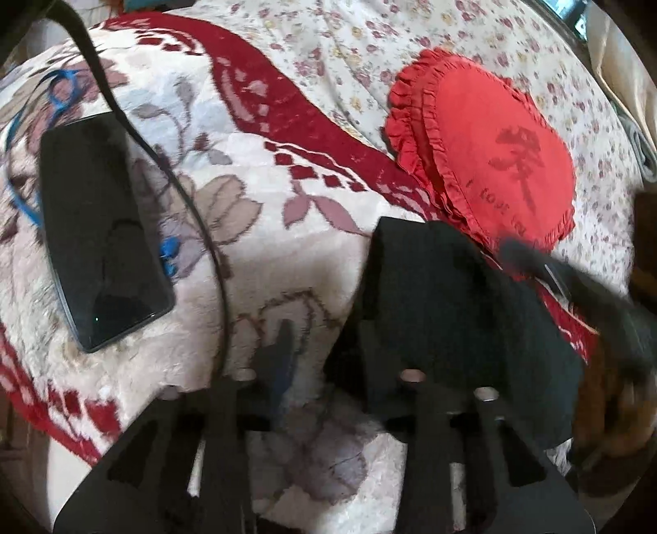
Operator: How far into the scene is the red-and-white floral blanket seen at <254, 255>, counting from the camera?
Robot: approx. 6.5 inches
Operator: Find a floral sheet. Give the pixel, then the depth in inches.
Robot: <337, 54>, 12.3 inches
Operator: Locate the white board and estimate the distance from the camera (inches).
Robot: not visible
